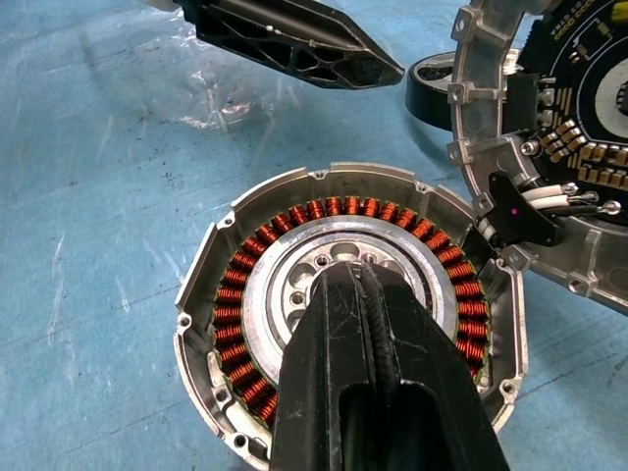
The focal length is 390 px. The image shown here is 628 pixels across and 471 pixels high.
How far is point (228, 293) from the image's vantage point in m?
0.118

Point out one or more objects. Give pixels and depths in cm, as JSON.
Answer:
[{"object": "motor housing", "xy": [262, 304], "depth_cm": 11.3}]

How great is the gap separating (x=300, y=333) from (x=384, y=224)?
63 millimetres

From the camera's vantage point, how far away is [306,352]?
6.6cm

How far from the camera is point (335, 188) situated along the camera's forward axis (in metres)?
0.137

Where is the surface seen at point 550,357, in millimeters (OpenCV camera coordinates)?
(80, 40, 125)

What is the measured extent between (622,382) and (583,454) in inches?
1.09

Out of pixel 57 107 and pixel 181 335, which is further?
pixel 57 107

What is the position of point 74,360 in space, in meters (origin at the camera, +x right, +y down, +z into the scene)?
(-0.084, 0.045, 0.138)

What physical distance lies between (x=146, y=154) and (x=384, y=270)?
0.156 meters

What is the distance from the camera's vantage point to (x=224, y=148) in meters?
0.198

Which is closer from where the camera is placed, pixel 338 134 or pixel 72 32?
pixel 338 134

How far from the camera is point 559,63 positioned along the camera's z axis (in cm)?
8.9

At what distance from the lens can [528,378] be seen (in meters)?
0.122

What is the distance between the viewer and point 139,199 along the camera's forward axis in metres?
0.183

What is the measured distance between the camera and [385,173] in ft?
0.433

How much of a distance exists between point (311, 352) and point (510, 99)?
3.30 inches

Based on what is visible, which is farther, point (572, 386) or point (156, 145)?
point (156, 145)
